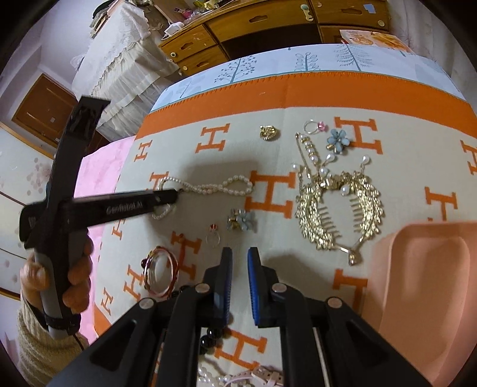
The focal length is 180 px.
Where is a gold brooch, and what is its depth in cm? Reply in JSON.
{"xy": [268, 132], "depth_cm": 18.3}
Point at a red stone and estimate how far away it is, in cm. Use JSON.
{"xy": [213, 227], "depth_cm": 17.6}
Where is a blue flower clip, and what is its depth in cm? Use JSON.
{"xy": [242, 223], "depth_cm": 16.5}
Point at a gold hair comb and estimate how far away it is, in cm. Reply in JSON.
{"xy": [337, 208], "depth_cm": 13.2}
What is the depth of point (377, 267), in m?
0.10
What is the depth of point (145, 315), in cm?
5.6
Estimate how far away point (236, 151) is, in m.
0.20
